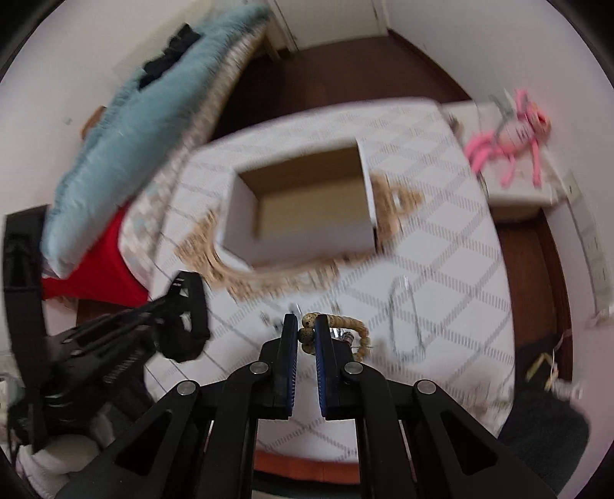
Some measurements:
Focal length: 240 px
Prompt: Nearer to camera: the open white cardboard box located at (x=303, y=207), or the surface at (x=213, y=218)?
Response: The open white cardboard box located at (x=303, y=207) is closer to the camera.

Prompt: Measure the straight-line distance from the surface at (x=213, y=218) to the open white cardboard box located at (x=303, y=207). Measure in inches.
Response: Best guess: 6.5 in.

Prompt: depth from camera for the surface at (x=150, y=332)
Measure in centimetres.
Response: 10.6 cm from the camera.

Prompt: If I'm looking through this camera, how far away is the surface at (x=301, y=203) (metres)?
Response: Looks like 0.332 m.

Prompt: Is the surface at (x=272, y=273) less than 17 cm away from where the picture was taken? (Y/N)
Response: N.

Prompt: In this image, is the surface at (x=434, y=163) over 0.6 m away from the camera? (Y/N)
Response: N.

